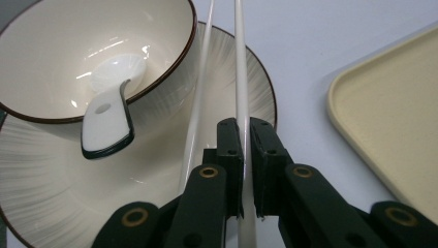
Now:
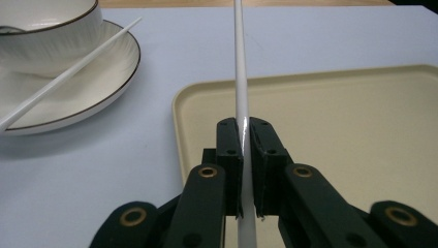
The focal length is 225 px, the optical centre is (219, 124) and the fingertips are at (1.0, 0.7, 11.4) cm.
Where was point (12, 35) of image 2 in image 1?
[139, 98]
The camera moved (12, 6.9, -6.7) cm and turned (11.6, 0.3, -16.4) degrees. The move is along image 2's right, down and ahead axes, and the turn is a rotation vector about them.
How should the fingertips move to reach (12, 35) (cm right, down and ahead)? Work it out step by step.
Same point in image 1: (139, 98)
Lens distortion: small
With the camera's turn undone = (139, 98) rotated by (-11.6, -0.3, 16.4) degrees = (143, 122)
Parallax in x = 143 − 12 = 131 px
Pixels from centre = 143 − 219 = -76 px
Depth = (focal length × move right − pixels from centre × move ahead) / parallax = (225 × 12 − (-76) × (-6.7)) / 131 = (2700 − 509.2) / 131 = 2190.8 / 131 = 16.7 cm
Right of the camera = (x − centre x) × depth / focal length = (12 − 219) × 16.7 / 225 = -15.4 cm
Down from the camera = (y − centre y) × depth / focal length = (35 − 124) × 16.7 / 225 = -6.6 cm
Offset = (right, down, depth) − fingertips = (-15.4, -6.6, 16.7) − (1.0, 0.7, 11.4) = (-16.4, -7.3, 5.3) cm
Would closing now pinch that exact spot? no
